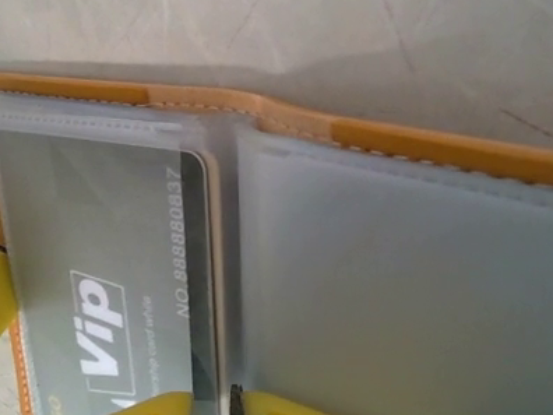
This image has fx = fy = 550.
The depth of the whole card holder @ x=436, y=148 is 7 cm.
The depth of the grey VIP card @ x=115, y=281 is 9 cm.
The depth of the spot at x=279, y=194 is 7 cm.
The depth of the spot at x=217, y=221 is 8 cm.
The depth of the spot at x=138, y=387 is 10 cm.
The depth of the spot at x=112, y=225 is 9 cm.
